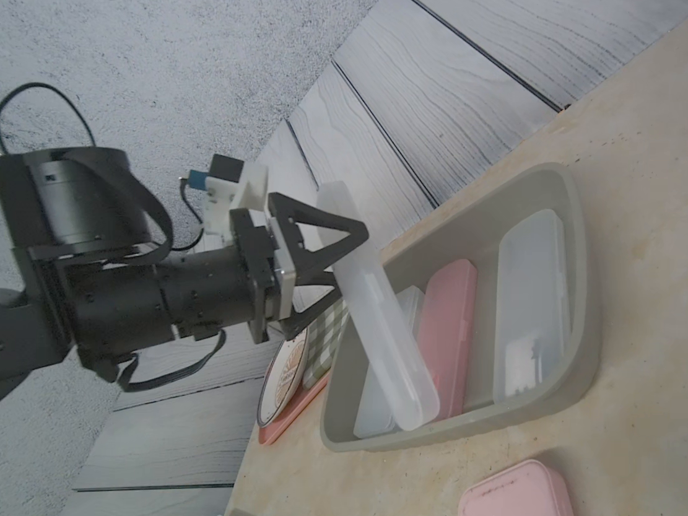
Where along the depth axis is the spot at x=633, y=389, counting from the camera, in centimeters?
26 cm, roughly.

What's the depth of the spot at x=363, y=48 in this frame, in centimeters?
It's about 60 cm away.

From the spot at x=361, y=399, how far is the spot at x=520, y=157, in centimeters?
Around 36 cm, point to point.

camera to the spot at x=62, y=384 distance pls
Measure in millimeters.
It's 801 mm away.

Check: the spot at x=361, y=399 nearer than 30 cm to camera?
No

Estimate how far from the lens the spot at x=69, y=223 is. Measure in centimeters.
It's roughly 29 cm from the lens.

